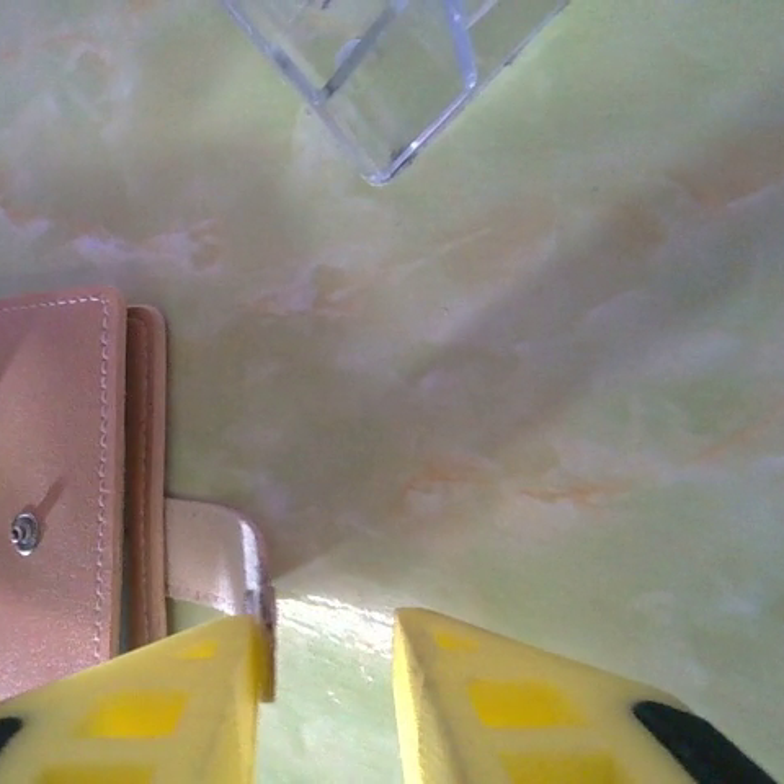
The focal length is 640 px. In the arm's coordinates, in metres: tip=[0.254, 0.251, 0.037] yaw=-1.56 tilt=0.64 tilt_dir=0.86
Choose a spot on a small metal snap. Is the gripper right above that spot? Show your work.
Small metal snap: pixel (23, 526)
Going straight down, the gripper lands at: (391, 590)
Error right in the image: about -0.085 m
Error up in the image: about 0.007 m
Image right, in the arm's axes = (cos(yaw), sin(yaw)) = (cos(-1.56), sin(-1.56)) = (0.011, -1.000)
Image up, in the arm's axes = (-sin(yaw), cos(yaw)) = (1.000, 0.011)
Move = error right * image right + error up * image up = -0.085 * (0.011, -1.000) + 0.007 * (1.000, 0.011) = (0.006, 0.085) m
New position = tip + move = (0.254, 0.251) + (0.006, 0.085) = (0.260, 0.336) m
Distance to move = sqrt(0.006^2 + 0.085^2) = 0.085 m
Lined up (within 0.02 m)? 0.085 >= 0.02, so no
